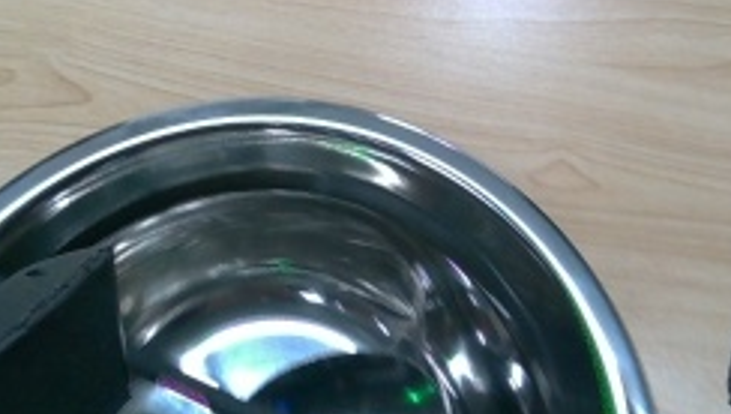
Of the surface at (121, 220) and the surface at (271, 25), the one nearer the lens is the surface at (121, 220).
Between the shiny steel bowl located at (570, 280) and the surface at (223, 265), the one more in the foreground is the shiny steel bowl located at (570, 280).
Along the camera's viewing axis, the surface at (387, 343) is 6 in out.
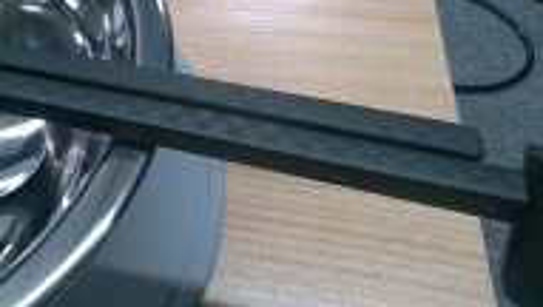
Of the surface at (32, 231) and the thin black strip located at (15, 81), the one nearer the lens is the thin black strip located at (15, 81).
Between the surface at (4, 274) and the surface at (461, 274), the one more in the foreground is the surface at (4, 274).
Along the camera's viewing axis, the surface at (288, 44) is 7 in out.
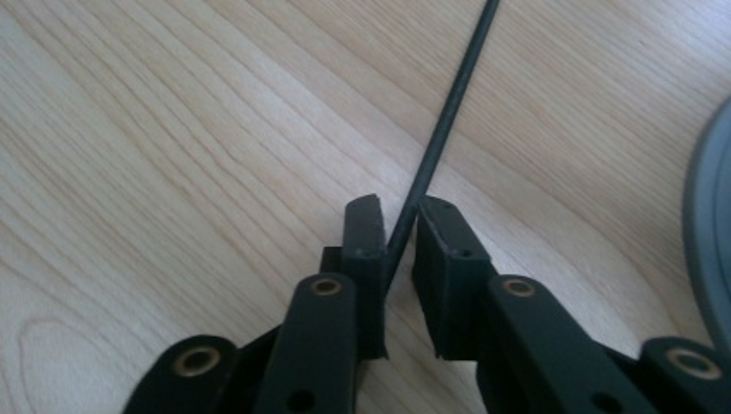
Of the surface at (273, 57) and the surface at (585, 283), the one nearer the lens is the surface at (585, 283).
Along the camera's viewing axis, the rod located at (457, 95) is 5 in out.
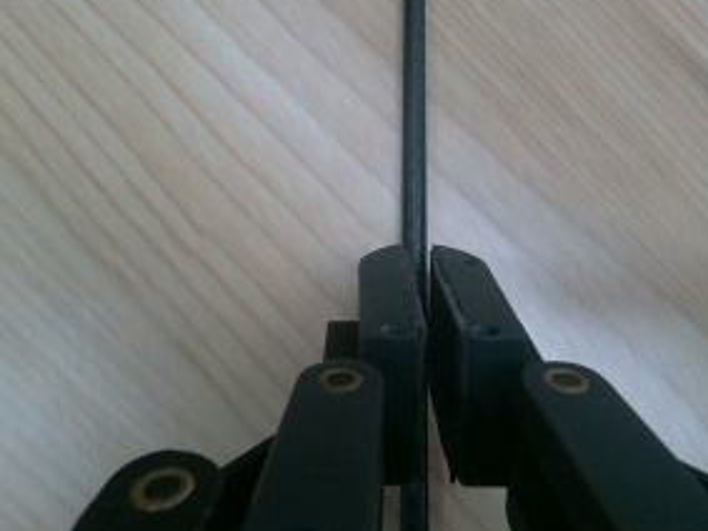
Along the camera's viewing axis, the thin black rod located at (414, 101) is 5 in out.
